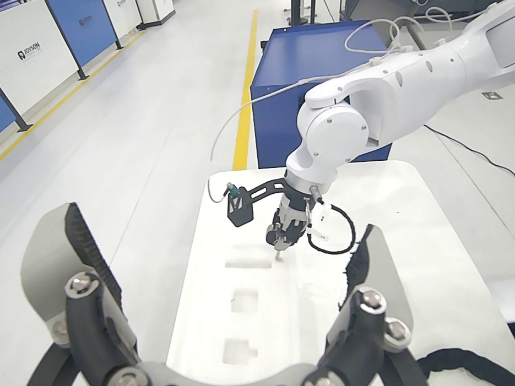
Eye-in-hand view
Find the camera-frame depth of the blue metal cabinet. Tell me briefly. 88.6 centimeters or so.
